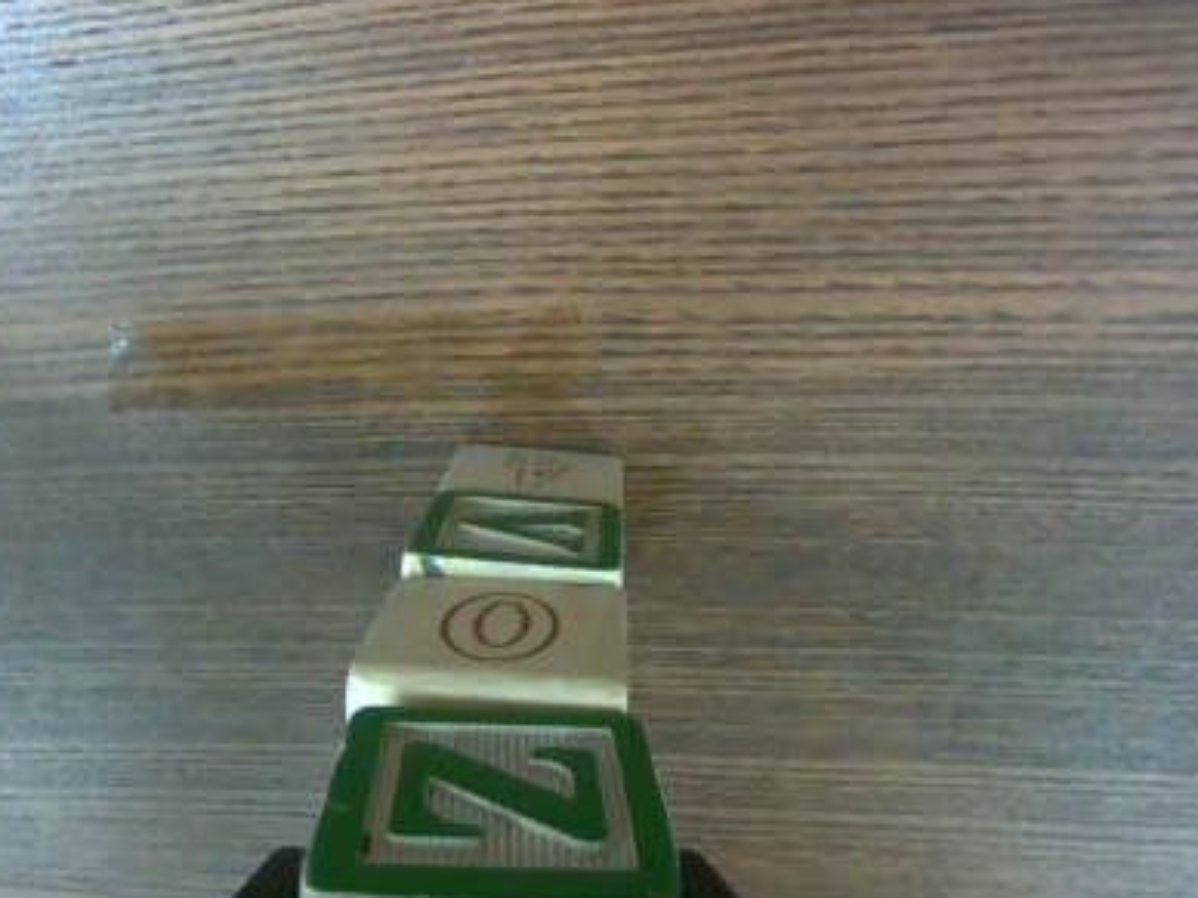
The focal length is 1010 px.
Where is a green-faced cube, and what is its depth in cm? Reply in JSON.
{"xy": [492, 877], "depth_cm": 7.9}
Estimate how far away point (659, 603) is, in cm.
19.8
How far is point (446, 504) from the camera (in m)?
0.15
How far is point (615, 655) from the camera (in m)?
0.11
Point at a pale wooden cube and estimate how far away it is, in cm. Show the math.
Location: (498, 643)
Endpoints: (358, 647), (626, 641)
Apparent size = √((626 − 358)² + (647 − 641)²) = 268 px
Physical size ≈ 3.1 cm
Distance from the camera = focal length × physical size ÷ apparent size = 1010 × 3.1 ÷ 268 = 11.7 cm
